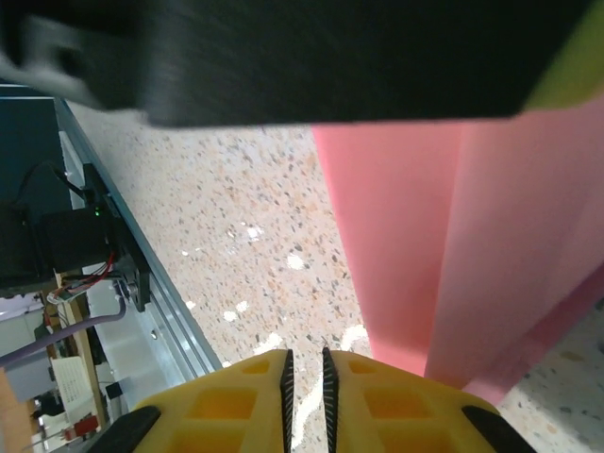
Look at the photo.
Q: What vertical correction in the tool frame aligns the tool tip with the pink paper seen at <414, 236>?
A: up: 1.0 in
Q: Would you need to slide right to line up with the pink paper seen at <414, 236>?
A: yes
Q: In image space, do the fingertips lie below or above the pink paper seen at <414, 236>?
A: below
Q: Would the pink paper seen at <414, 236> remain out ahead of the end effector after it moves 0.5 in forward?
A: yes
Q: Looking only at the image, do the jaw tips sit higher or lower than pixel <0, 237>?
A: lower
